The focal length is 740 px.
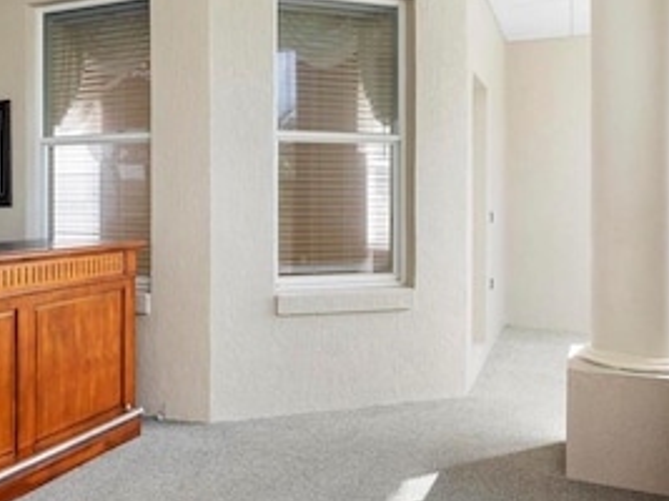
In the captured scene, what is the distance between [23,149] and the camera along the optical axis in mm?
4363

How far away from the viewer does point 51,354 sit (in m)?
3.20

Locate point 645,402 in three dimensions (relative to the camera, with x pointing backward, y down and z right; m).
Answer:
(-3.38, 0.62, 1.25)

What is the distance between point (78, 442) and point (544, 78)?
562 cm

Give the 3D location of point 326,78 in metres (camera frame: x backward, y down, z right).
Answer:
(-4.48, -1.04, -0.07)

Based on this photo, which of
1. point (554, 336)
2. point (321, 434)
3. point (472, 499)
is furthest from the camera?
point (554, 336)

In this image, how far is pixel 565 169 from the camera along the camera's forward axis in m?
7.31

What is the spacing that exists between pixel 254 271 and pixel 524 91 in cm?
418

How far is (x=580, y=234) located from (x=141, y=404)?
4698 millimetres

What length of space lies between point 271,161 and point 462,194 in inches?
48.0

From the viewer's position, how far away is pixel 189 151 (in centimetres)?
405

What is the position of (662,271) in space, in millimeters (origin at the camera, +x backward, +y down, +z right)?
(-3441, 78, 1358)

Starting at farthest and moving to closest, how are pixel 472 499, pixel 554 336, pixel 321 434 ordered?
1. pixel 554 336
2. pixel 321 434
3. pixel 472 499

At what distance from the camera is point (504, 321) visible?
24.5 feet

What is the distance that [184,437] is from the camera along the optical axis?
3.87 meters

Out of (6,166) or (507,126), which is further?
(507,126)

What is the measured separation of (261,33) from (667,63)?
200cm

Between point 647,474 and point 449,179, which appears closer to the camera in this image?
point 647,474

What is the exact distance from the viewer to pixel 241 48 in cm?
407

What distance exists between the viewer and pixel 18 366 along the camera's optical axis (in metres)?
2.97

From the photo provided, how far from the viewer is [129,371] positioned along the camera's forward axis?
12.6 ft

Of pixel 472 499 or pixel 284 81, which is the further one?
pixel 284 81

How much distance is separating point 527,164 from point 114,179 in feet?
14.5
